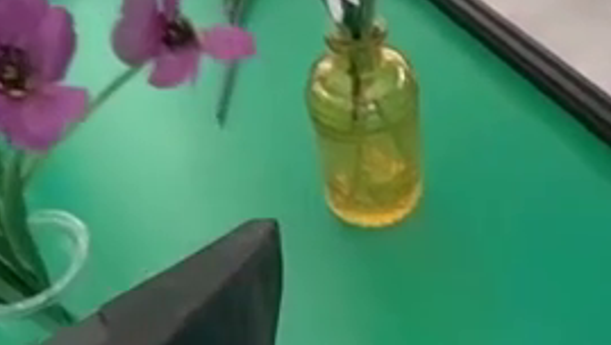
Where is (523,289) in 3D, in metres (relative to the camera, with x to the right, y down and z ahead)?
(0.124, 0.066, 0.411)

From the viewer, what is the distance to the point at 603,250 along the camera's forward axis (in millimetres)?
420

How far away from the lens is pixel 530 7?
2.232 m

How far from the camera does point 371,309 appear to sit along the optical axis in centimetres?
41.7

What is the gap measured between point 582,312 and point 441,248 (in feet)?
0.293

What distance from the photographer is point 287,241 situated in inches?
18.19

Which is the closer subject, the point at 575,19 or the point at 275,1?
the point at 275,1

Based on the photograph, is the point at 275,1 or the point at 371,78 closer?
the point at 371,78

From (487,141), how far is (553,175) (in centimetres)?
5.3

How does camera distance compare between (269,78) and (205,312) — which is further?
(269,78)

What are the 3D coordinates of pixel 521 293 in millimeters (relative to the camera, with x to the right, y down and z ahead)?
(122, 69, 409)

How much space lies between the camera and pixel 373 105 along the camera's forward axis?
1.313 feet

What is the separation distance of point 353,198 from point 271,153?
0.093 metres

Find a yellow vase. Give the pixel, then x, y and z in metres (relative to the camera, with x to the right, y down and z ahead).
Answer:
(364, 137), at (0.034, -0.020, 0.412)

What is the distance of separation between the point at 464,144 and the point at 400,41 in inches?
5.19

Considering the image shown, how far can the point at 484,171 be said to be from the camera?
48.0 cm

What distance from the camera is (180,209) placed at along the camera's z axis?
0.495 m

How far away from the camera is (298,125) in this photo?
0.537 metres
